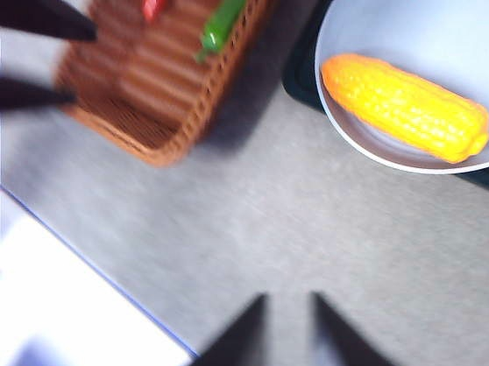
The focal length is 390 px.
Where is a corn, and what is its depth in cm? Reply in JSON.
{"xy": [408, 106], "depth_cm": 28.1}
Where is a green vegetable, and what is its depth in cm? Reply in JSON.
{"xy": [221, 22], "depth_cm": 35.6}
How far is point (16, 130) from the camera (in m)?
0.502
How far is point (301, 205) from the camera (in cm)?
35.3
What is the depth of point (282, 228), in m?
0.356
